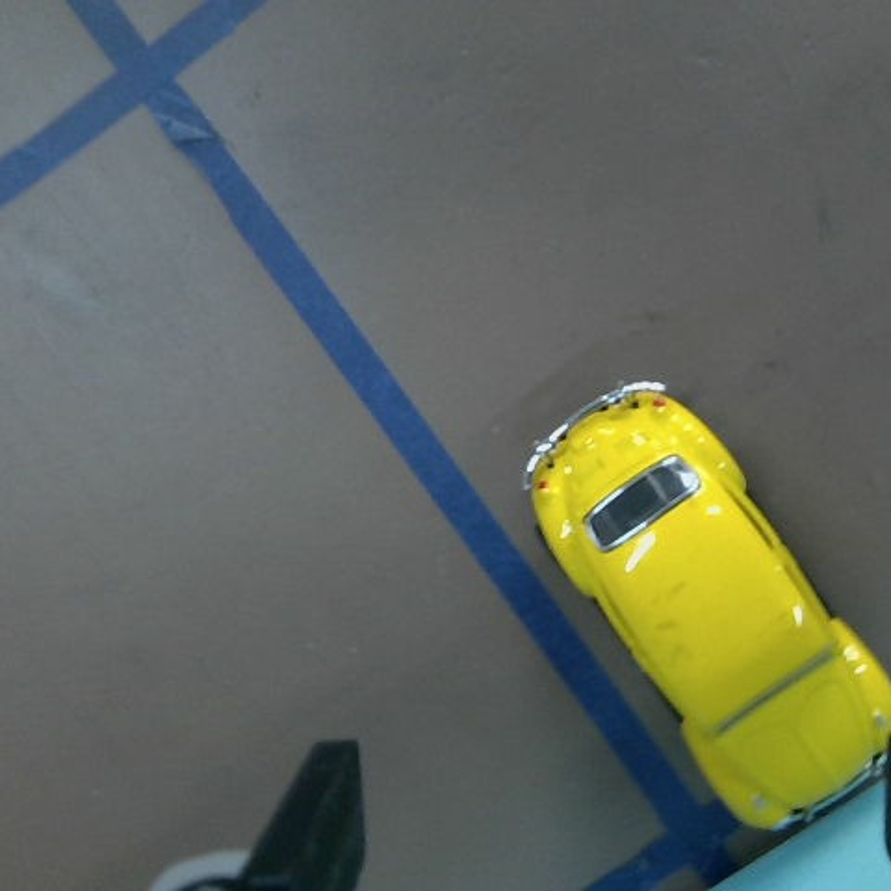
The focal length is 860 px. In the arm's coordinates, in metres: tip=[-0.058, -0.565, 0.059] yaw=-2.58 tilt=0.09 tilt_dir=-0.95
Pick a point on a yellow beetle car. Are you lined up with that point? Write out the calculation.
Yellow beetle car: pixel (650, 520)
Where the gripper would land: (603, 675)
Error right in the picture ≈ 0.009 m
Error up in the picture ≈ 0.043 m
Picture right, in the arm's axes = (cos(yaw), sin(yaw)) = (cos(-2.58), sin(-2.58)) = (-0.846, -0.533)
Picture up, in the arm's axes = (-sin(yaw), cos(yaw)) = (0.533, -0.846)
Move = error right * picture right + error up * picture up = 0.009 * (-0.846, -0.533) + 0.043 * (0.533, -0.846) = (0.015, -0.041) m
Goal = tip + move = (-0.058, -0.565) + (0.015, -0.041) = (-0.043, -0.606) m
Length of the move = sqrt(0.015^2 + (-0.041)^2) = 0.044 m
Lined up (within 0.02 m)? 0.044 >= 0.02, so no
